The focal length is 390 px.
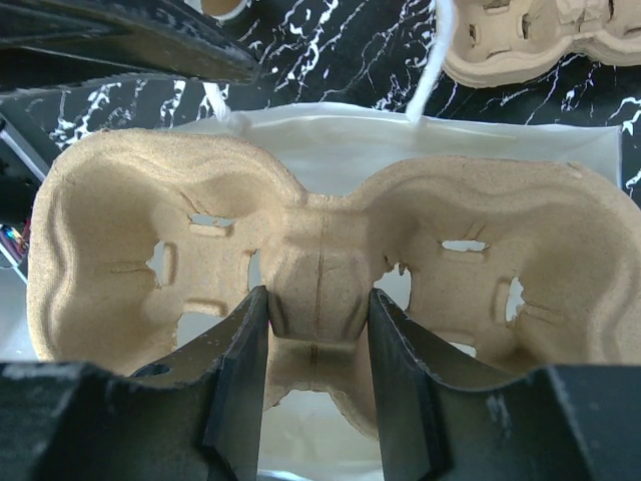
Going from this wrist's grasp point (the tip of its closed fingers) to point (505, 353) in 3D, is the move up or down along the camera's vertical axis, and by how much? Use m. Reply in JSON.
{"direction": "down", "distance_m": 0.026}

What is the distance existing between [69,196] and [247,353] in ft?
0.32

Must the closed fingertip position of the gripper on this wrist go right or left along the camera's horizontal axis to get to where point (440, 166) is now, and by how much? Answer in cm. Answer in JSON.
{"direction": "right", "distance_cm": 4.1}

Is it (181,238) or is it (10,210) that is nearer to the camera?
(181,238)

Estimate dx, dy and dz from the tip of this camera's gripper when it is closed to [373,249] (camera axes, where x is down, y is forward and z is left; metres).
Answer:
(-0.018, 0.002, -0.020)

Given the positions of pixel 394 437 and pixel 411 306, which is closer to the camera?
pixel 394 437

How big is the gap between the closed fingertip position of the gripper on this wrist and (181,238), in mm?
70

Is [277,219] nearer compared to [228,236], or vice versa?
[277,219]

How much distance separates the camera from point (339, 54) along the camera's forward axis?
416 millimetres

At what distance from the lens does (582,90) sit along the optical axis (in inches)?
14.13

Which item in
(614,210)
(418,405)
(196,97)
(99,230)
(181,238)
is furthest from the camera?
(196,97)

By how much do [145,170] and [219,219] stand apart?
0.124 feet

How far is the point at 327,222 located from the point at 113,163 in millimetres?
79

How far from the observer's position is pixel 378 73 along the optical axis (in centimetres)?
40.6

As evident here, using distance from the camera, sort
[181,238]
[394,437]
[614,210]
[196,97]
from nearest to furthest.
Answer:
[394,437] < [614,210] < [181,238] < [196,97]

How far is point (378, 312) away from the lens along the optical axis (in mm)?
118

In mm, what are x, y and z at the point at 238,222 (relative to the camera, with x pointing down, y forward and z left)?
(-9, 170, 37)

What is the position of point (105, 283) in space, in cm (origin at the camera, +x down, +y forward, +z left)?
(1.5, 15.6, 8.7)

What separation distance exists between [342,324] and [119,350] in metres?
0.10

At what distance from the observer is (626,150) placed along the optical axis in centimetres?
35.1

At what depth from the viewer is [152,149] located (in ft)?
0.44

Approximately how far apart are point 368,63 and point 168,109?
243 millimetres

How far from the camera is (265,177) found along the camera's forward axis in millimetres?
136

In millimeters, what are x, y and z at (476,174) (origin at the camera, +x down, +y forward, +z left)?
(-24, 132, -51)

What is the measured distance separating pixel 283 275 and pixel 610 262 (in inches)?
4.29

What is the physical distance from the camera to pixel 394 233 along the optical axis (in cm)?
16.0

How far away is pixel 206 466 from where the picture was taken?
68 mm
